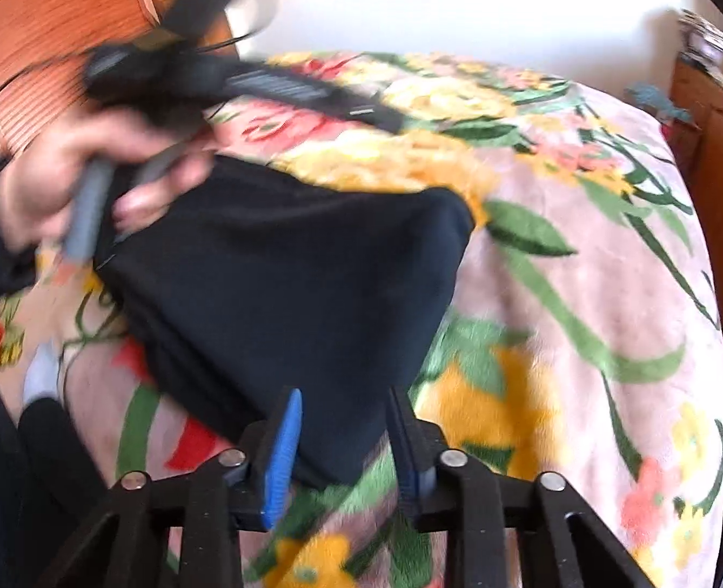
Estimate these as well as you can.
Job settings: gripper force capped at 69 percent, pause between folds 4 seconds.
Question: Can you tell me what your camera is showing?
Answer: A folded dark cloth lies on a bed with a floral cover, while a hand on the left holds a dark device above it and my gripper's jaws show at the bottom.

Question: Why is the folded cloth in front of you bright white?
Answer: It isn't white; it's dark, nearly black.

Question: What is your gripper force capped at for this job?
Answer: My gripper force is capped at 69 percent.

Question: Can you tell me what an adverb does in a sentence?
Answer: An adverb modifies a verb, an adjective, another adverb or a whole clause, often telling how, when or where.

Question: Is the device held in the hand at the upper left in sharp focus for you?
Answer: No, it's blurry.

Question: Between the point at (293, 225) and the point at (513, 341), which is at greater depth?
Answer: the point at (293, 225)

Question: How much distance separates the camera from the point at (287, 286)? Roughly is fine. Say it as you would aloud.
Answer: twenty-eight centimetres

